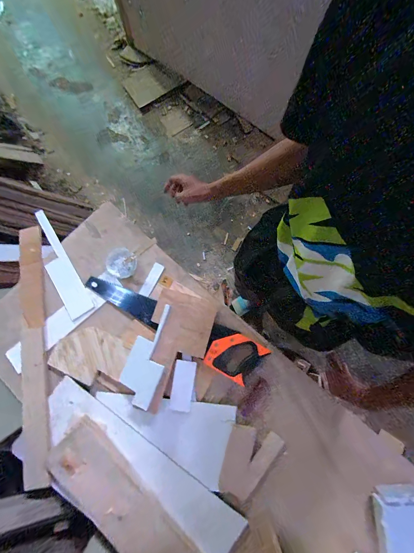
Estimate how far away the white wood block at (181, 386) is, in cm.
61.2
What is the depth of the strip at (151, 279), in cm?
67.1
